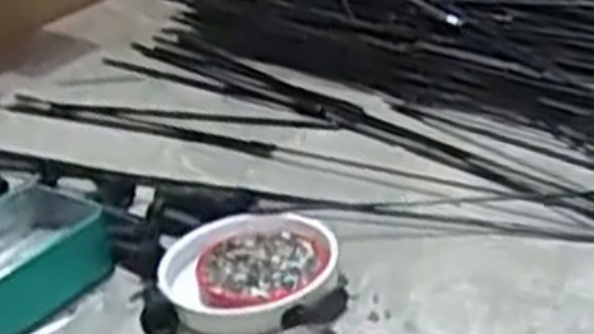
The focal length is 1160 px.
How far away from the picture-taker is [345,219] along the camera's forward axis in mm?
652

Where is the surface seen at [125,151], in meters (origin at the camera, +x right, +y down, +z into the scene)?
(-0.112, -0.011, 0.787)

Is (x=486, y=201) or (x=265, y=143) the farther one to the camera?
(x=265, y=143)

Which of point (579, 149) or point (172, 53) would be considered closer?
point (579, 149)

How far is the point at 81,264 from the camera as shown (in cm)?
63.7

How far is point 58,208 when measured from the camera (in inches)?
26.40

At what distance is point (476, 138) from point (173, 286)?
0.718 ft

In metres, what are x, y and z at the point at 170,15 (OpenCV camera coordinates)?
(-0.100, -0.122, 0.953)

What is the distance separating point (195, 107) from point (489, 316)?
33.3cm

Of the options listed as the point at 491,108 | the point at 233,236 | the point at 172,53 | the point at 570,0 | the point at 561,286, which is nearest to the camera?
the point at 561,286

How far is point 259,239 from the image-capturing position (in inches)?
24.72

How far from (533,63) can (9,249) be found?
1.115 ft

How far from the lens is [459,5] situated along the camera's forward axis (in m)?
0.808

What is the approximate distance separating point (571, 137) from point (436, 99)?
10.5cm

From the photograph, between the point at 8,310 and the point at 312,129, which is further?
the point at 312,129

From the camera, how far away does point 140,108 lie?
839 mm

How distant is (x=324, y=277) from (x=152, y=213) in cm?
13.5

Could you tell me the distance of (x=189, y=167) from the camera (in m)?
0.749

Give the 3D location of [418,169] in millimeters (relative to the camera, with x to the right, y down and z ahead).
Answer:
(73, 1, 698)

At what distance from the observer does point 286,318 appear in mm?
565

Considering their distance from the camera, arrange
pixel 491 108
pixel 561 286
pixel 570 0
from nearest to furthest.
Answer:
1. pixel 561 286
2. pixel 491 108
3. pixel 570 0

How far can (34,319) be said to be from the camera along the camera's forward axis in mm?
611

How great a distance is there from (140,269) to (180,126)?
0.589ft
